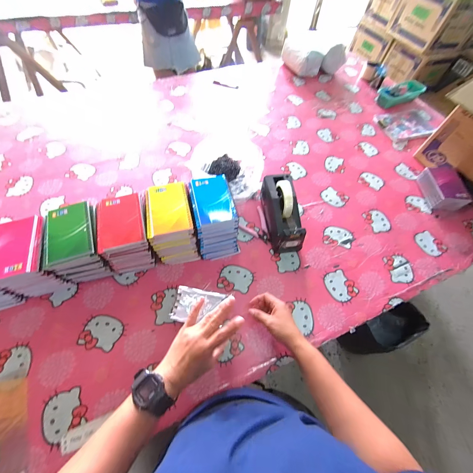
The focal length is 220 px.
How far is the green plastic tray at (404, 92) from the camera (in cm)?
99.3
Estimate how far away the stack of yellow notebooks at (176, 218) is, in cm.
54.3
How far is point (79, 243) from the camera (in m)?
0.46
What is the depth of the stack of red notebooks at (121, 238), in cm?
53.3
